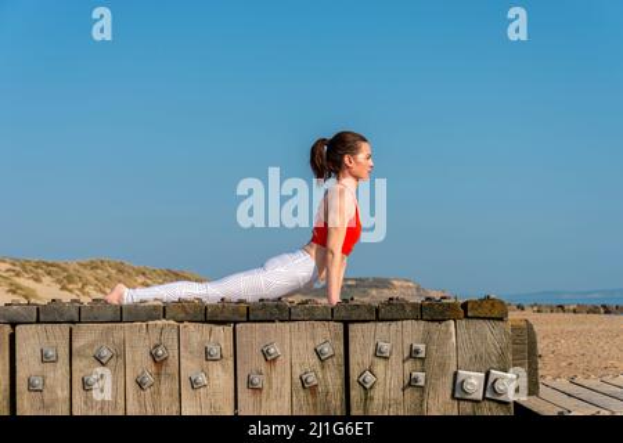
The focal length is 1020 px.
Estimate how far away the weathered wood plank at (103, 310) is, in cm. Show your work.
Edge pixels: (80, 311), (121, 312)
Physical span: about 25.0 cm
Apparent span = sqrt((121 - 80)^2 + (312 - 311)^2) = 41 px
Depth = focal length * physical span / apparent span = 1020 * 25.0 / 41 = 622.0 cm
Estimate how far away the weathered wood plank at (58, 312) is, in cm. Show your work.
Edge pixels: (38, 312), (79, 312)
Physical span: about 25.0 cm
Apparent span = 79 - 38 = 41 px
Depth = focal length * physical span / apparent span = 1020 * 25.0 / 41 = 622.0 cm
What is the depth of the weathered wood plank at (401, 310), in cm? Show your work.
Edge pixels: (378, 312), (420, 309)
Physical span: about 25.2 cm
Apparent span = sqrt((420 - 378)^2 + (312 - 309)^2) = 42 px
Depth = focal length * physical span / apparent span = 1020 * 25.2 / 42 = 612.0 cm
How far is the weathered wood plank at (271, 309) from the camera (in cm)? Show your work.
Edge pixels: (248, 311), (289, 311)
Physical span: about 25.0 cm
Apparent span = 289 - 248 = 41 px
Depth = focal length * physical span / apparent span = 1020 * 25.0 / 41 = 622.0 cm
